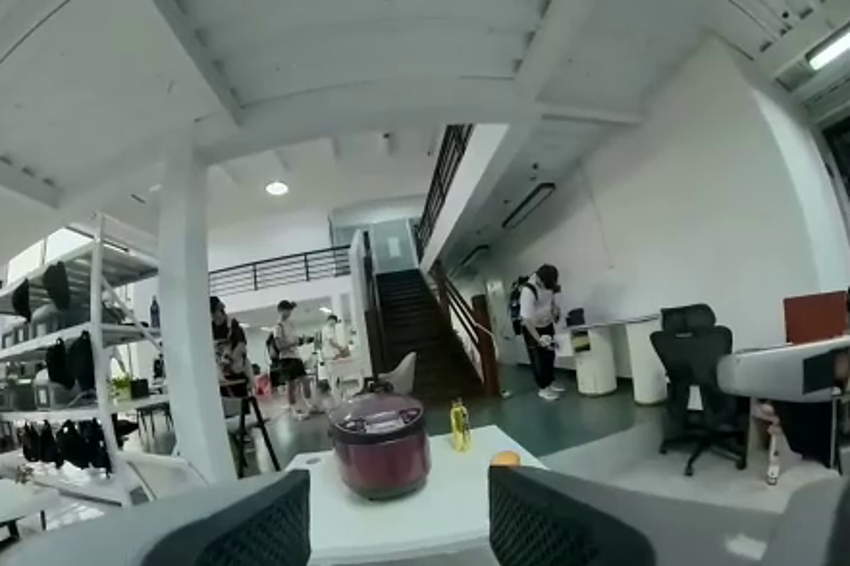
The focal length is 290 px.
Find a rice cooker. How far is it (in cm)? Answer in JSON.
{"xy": [378, 434], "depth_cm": 60.5}
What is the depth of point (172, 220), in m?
1.481
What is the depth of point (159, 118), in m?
1.378
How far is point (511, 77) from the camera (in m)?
1.571
